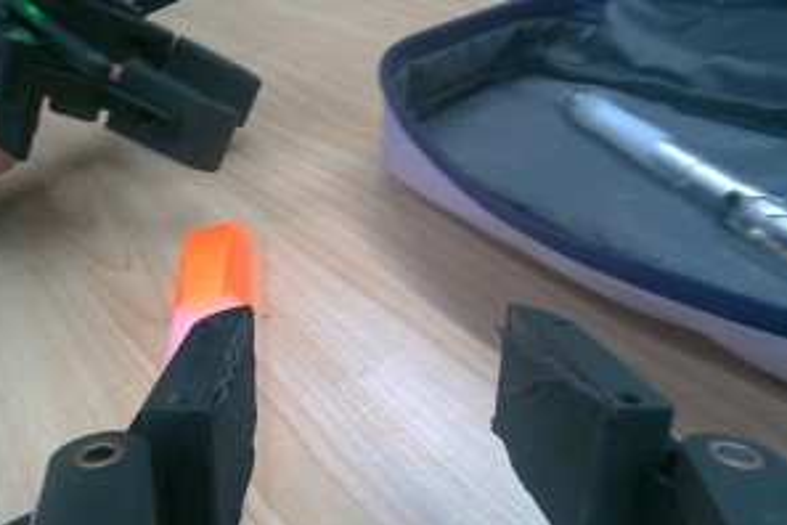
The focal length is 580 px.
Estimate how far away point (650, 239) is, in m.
0.17
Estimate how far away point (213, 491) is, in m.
0.07
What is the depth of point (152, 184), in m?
0.27
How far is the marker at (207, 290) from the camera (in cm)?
19.1
